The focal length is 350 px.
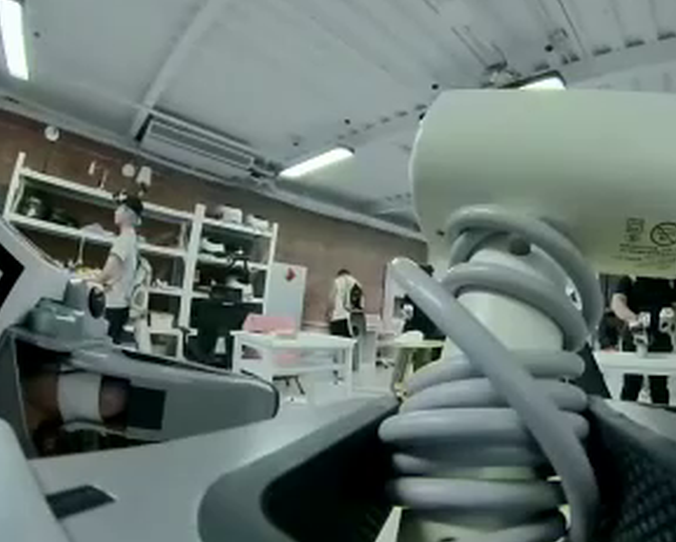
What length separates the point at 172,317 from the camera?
421.5cm

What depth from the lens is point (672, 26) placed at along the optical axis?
1192mm

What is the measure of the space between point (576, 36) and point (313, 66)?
205.1 centimetres

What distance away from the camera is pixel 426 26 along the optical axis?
2.015 meters

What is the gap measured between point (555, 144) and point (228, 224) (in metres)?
4.791

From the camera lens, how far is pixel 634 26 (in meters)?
1.341

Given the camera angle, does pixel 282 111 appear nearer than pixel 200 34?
No

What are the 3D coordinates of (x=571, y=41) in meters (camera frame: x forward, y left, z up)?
(1.692, -1.421, 1.554)

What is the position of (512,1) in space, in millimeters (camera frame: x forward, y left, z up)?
(1567, -895, 1614)

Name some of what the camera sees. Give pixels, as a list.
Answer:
- hair dryer (559,184)

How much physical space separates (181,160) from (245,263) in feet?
5.246

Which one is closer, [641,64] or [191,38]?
[641,64]

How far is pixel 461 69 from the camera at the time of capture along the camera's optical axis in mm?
2360

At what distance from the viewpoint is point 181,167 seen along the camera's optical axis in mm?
4807

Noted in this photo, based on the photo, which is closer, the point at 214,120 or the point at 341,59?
the point at 341,59

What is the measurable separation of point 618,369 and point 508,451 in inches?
92.19

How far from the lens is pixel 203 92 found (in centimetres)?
342.5

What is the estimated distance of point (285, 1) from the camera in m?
2.074
